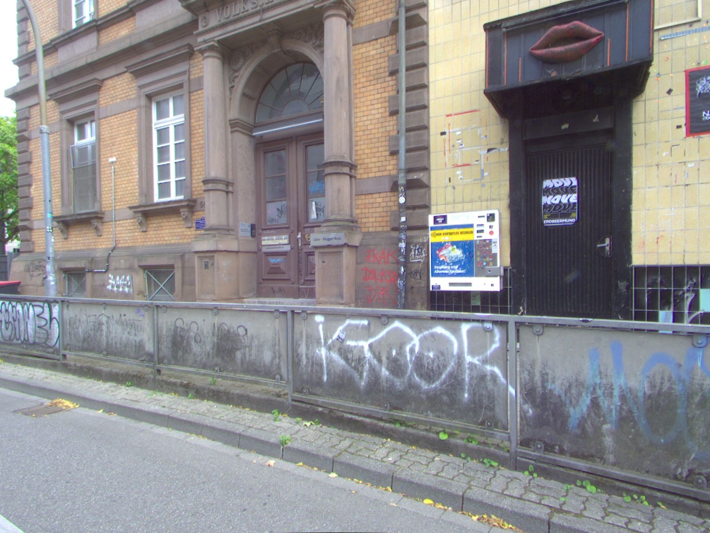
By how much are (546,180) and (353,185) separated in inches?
110

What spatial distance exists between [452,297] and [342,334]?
2870mm

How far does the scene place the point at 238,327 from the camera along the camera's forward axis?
4.57 m

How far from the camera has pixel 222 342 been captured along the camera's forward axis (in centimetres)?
469

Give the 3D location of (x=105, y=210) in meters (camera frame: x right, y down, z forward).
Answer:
(-5.91, -1.28, 10.07)

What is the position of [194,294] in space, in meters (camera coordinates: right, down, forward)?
(-3.17, 0.54, 8.46)

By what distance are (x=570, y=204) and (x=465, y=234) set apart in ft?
4.76

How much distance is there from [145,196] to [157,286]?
1949 mm

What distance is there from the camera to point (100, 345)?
18.8 ft

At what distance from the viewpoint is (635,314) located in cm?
549

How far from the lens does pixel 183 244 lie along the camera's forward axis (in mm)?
8876

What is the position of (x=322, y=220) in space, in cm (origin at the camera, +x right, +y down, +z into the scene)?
(-62, -81, 812)

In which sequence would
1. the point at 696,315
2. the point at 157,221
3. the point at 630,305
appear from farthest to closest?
1. the point at 157,221
2. the point at 630,305
3. the point at 696,315

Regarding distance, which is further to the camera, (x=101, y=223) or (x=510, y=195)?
(x=101, y=223)

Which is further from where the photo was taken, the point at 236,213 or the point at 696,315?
the point at 236,213

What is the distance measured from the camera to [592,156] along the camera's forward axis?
585 centimetres

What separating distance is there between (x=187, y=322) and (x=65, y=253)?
7.87 metres

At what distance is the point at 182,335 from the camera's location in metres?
4.99

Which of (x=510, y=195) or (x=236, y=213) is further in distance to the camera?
(x=236, y=213)

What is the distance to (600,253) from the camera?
5.82 m

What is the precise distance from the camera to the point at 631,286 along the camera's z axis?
551cm

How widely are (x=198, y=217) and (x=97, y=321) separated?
342cm

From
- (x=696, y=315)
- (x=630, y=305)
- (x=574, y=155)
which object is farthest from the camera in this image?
(x=574, y=155)
